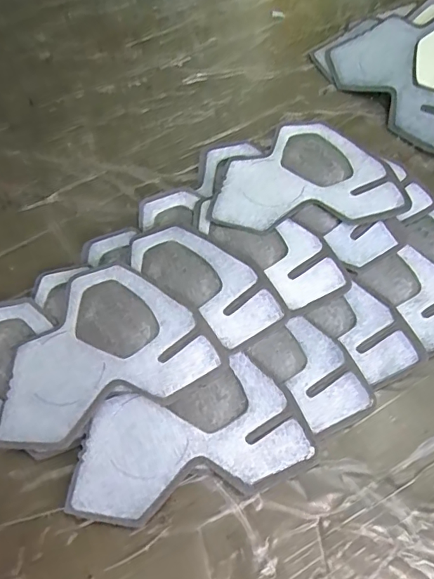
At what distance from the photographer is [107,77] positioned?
0.418 meters

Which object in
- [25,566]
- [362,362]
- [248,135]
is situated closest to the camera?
[25,566]

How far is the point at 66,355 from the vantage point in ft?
0.934

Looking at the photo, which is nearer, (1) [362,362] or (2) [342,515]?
(2) [342,515]

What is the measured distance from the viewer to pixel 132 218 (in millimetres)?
341

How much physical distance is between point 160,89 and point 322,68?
14.6cm

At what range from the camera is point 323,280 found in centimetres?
30.4

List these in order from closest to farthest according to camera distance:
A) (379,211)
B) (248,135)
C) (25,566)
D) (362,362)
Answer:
(25,566), (362,362), (379,211), (248,135)

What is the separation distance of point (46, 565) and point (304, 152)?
0.313m

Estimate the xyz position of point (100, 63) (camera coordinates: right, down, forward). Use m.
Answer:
(-0.107, -0.208, 0.428)

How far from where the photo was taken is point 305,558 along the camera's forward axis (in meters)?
0.238

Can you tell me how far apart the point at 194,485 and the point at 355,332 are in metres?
0.132

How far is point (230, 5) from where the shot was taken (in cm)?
47.3

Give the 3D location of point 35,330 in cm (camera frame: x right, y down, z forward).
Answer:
(-11.7, 2.6, 30.0)

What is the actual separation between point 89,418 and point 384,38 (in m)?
0.381

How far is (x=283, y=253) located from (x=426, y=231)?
0.102 metres

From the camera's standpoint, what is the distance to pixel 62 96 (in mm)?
412

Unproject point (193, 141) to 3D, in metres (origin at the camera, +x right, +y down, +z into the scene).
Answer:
(-0.020, -0.122, 0.382)

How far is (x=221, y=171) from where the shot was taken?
352 mm

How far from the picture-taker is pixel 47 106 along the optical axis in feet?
1.312

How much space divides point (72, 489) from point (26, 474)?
0.029 metres

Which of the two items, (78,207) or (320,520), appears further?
(78,207)

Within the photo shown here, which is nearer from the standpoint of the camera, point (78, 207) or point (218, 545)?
point (218, 545)
